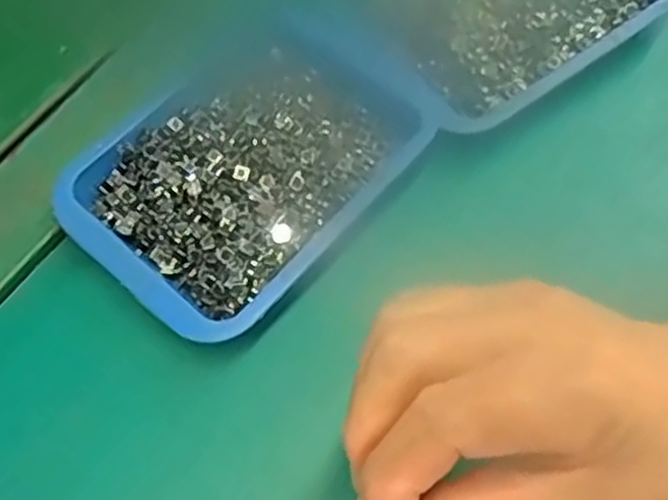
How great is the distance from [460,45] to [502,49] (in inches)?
0.79

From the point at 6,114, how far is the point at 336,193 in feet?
0.59

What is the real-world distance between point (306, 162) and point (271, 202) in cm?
2.6

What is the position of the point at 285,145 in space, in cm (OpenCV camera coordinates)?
(-2.3, -4.9, 36.1)

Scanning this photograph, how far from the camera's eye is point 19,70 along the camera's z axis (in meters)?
0.41

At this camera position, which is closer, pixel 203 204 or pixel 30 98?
pixel 203 204

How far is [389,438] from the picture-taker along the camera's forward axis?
0.636 feet

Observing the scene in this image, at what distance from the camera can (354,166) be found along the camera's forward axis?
0.36m

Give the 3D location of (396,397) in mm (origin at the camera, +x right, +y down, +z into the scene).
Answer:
(16, 38, 199)

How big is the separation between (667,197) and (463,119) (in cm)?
10.5

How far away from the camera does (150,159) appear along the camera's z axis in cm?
36.2

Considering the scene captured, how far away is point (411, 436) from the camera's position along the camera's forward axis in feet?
0.62

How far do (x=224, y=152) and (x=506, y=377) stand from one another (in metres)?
0.21

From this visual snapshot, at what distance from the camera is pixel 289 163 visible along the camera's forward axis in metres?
0.36

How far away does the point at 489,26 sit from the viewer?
1.190 ft

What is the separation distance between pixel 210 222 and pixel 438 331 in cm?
16.7

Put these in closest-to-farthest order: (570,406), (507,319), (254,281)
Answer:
1. (570,406)
2. (507,319)
3. (254,281)

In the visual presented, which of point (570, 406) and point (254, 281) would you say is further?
point (254, 281)

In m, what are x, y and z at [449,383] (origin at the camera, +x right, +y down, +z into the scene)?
(0.029, 0.034, 0.194)

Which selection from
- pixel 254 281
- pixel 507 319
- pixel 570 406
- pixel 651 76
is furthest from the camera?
pixel 651 76

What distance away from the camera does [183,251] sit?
0.34 meters

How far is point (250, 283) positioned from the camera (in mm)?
337

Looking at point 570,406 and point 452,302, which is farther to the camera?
point 452,302
